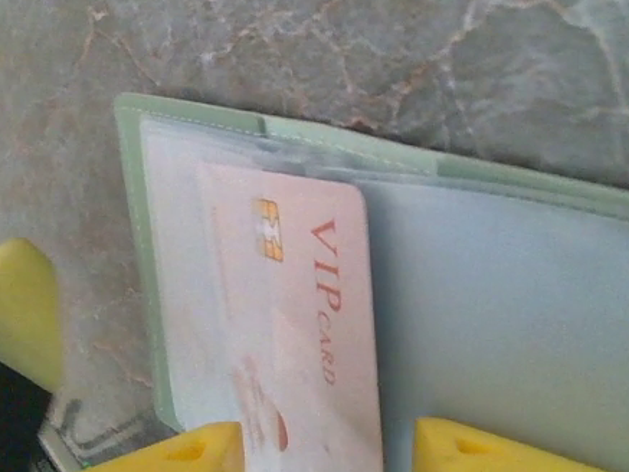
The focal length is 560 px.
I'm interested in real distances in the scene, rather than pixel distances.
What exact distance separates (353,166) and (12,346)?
0.093m

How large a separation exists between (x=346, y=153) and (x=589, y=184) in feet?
0.142

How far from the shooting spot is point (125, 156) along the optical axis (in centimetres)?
17.5

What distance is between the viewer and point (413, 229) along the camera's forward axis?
0.089 meters

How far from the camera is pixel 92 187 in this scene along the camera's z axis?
0.672 ft

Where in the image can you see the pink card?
(298,324)

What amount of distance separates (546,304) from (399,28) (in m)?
0.047

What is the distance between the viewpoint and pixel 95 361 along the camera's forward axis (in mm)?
255

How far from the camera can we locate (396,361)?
98 mm

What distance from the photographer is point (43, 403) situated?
0.139 meters

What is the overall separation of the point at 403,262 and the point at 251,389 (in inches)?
2.49

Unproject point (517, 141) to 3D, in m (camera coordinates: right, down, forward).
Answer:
(0.028, -0.013, 0.076)

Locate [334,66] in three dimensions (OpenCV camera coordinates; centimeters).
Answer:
(0.4, -3.0, 9.9)

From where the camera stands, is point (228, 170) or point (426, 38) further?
point (228, 170)

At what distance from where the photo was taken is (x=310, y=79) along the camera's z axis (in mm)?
105

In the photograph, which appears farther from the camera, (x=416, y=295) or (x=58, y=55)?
(x=58, y=55)

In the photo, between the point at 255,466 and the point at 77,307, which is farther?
the point at 77,307

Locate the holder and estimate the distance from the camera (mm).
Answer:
[536,310], 77 mm

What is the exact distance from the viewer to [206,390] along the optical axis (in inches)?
6.32
